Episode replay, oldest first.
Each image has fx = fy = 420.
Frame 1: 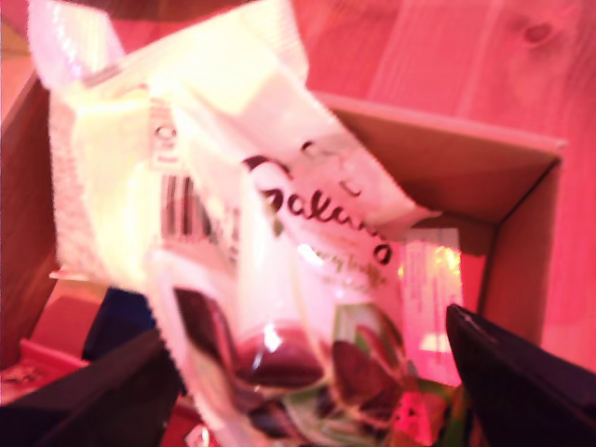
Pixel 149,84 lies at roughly 4.9 inches from the camera.
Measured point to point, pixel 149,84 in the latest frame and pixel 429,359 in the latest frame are 5.8 inches apart.
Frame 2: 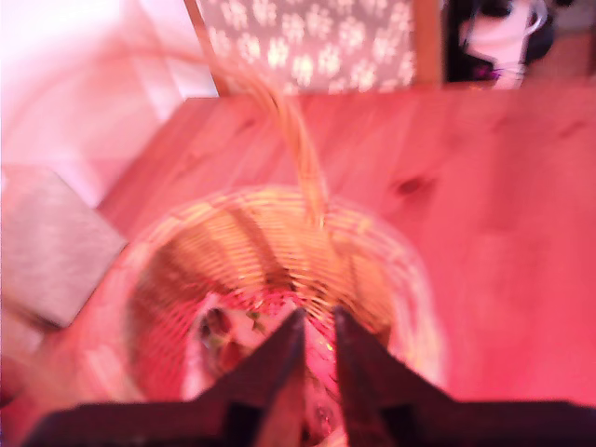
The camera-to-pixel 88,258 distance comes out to 17.8 inches.
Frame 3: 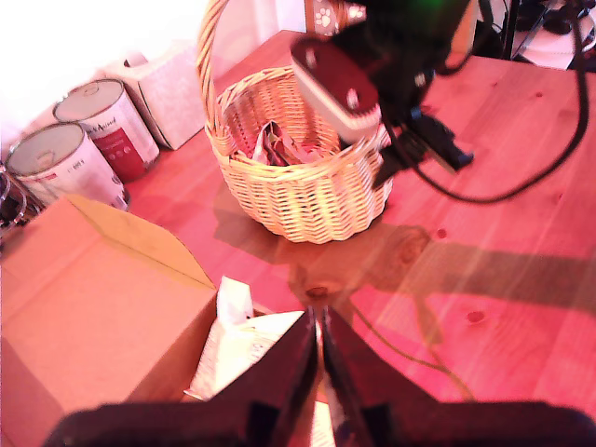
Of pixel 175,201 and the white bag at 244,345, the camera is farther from pixel 175,201.
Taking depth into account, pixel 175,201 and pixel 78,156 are 5.1 inches apart.
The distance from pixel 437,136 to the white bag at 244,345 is 8.6 inches.
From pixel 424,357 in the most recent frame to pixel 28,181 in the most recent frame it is 18.7 inches.
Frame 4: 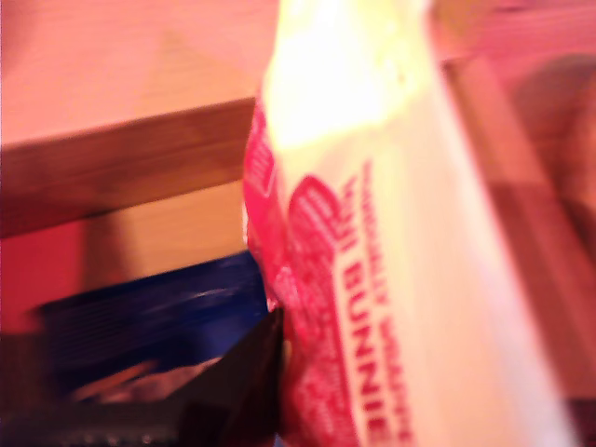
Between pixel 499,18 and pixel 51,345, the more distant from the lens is pixel 499,18.
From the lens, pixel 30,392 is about 6.0 inches away.
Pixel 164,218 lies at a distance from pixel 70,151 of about 2.3 inches.
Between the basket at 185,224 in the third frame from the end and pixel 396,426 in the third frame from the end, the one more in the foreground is pixel 396,426 in the third frame from the end.
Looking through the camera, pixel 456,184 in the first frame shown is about 6.6 inches away.
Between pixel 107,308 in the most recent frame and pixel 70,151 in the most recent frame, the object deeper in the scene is pixel 107,308 in the most recent frame.
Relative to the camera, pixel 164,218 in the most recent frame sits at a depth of 7.3 inches.
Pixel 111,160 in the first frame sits 5.3 inches from the camera.
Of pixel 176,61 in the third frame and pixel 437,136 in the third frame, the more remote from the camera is pixel 176,61 in the third frame.
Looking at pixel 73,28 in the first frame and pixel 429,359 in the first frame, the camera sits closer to pixel 73,28 in the first frame.
